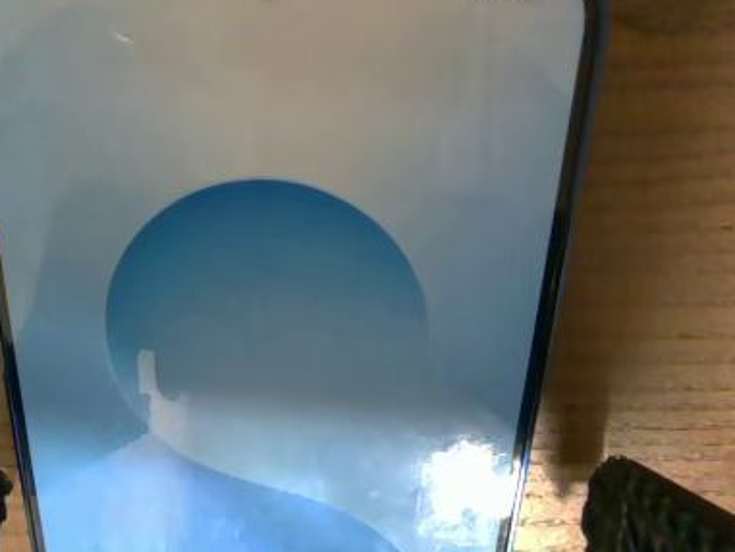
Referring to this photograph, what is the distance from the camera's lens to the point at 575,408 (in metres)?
0.10

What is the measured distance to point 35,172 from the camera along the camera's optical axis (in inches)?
2.97

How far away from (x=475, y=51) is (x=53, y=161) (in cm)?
5.4

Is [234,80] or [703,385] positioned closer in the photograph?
[234,80]

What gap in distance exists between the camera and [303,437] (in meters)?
0.09

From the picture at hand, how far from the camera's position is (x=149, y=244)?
8.0cm

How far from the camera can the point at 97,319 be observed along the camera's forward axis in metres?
0.08

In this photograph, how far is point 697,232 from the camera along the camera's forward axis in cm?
9.1

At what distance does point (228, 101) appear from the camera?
0.245 feet

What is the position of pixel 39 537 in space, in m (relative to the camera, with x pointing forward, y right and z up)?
(0.095, -0.053, -0.042)

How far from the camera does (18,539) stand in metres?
0.10

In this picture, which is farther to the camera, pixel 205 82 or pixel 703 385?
pixel 703 385

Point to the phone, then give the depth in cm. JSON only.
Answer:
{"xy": [271, 215], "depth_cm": 8.0}

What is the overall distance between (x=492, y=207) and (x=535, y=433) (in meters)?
0.04

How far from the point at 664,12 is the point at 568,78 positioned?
0.049ft

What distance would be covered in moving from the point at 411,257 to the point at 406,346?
0.01 metres

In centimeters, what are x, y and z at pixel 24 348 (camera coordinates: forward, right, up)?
(8.4, -4.9, -1.0)
